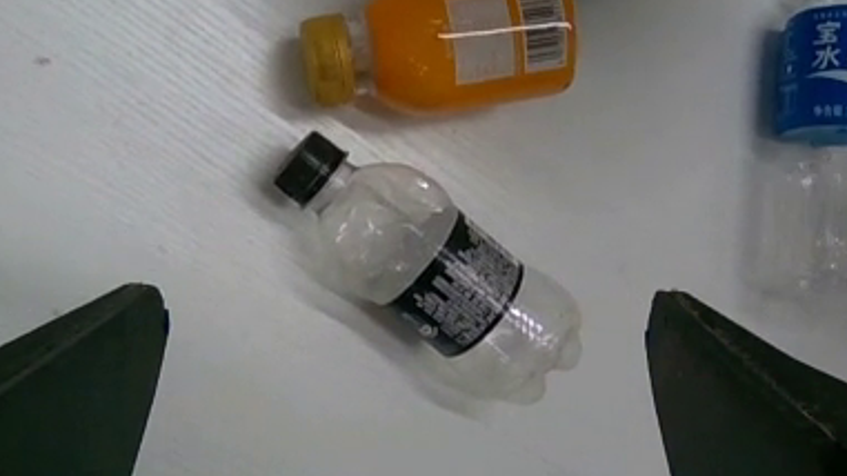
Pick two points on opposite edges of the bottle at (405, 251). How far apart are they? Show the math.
Physical size ≈ 14.8 cm
Edges: (291, 156), (549, 371)
Apparent size = sqrt((549 - 291)^2 + (371 - 156)^2) = 336 px
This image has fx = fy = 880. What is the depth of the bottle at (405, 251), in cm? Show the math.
Distance = focal length * physical size / apparent size = 880 * 14.8 / 336 = 38.8 cm
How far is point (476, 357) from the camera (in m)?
0.384
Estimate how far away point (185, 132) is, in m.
0.380
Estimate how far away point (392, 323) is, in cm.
41.6
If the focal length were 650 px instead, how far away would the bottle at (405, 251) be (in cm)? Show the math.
Distance = focal length * physical size / apparent size = 650 * 14.8 / 336 = 28.6 cm
